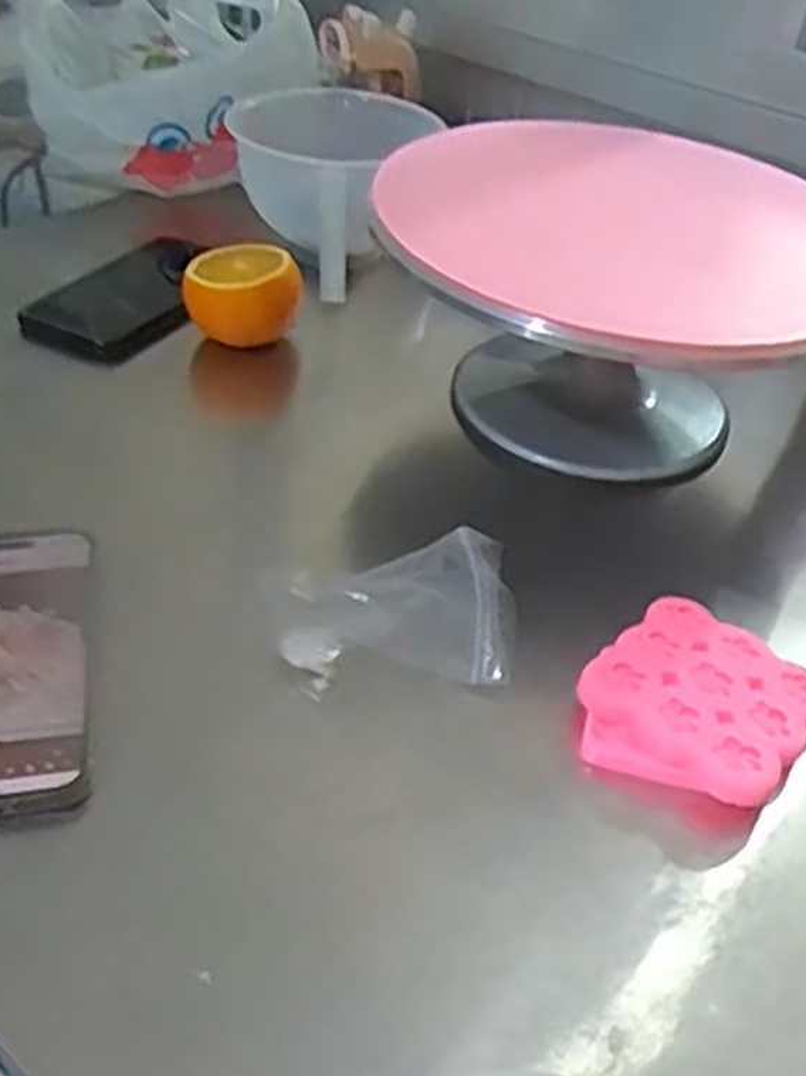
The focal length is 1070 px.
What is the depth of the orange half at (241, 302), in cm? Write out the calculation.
Edges: (181, 293), (302, 293)
Real size ≈ 8.0 cm
Size in the image = 302 - 181 = 121 px
Depth = focal length * real size / size in the image = 1070 * 8.0 / 121 = 70.7 cm
